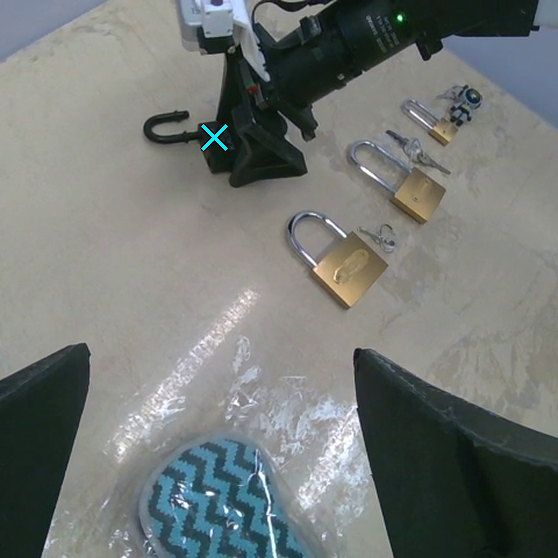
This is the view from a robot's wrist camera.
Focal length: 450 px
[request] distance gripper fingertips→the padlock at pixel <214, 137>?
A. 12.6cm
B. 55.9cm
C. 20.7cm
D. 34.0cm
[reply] D.
